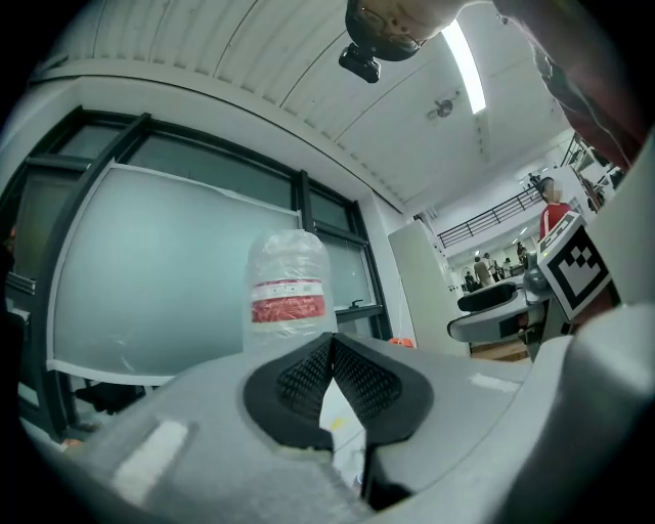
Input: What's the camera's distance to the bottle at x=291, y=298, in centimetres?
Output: 35.9 centimetres
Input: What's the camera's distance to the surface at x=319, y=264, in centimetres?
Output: 44.0 centimetres
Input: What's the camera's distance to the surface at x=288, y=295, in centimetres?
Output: 35.9 centimetres
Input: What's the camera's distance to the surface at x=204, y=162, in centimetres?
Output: 97.4 centimetres
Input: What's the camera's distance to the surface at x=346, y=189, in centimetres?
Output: 195.7 centimetres
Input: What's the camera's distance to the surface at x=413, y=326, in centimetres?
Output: 135.6 centimetres
